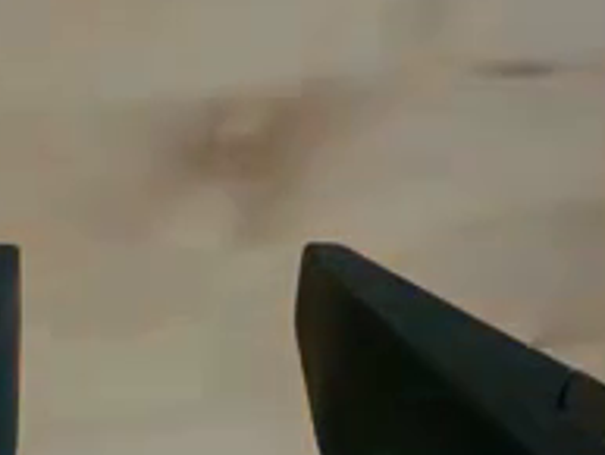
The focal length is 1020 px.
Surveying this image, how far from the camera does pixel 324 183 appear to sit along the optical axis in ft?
0.96

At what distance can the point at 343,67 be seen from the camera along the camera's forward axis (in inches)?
11.01

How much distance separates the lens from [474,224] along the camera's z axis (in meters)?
0.31

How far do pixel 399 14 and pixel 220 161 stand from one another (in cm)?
6.1

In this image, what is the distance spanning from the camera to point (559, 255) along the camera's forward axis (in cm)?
32.8

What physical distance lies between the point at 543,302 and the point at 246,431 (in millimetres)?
97

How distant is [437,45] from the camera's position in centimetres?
28.6

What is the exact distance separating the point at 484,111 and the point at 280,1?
2.71 inches

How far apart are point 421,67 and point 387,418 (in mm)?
215

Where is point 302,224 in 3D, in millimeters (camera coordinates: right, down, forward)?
(-1, -1, 296)

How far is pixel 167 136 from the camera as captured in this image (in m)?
0.27

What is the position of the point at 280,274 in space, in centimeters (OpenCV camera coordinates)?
(-0.8, 1.3, 30.0)

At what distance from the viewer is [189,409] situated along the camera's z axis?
30.9 cm

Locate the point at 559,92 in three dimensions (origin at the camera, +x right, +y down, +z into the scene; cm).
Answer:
(6.9, -3.8, 30.4)

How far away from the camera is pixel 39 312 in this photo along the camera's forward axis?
11.03 inches

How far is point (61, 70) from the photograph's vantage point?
0.833 feet

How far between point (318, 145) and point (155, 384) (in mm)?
84
